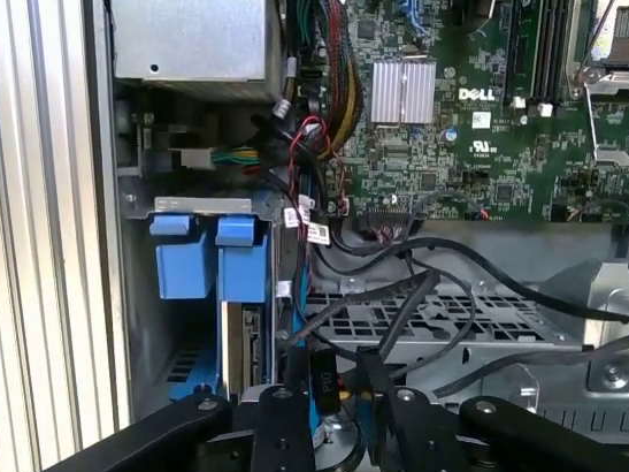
How far does the camera sit from the point at [446, 326], in millimeters? Just the number.
Answer:
307
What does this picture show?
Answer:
A black gripper reaches into an open Dell computer, holding a small black connector among cables, with a green circuit board and blue plastic parts nearby.
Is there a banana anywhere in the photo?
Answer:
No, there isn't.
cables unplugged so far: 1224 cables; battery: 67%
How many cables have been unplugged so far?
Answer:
1224 cables
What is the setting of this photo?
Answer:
Inside an open computer case
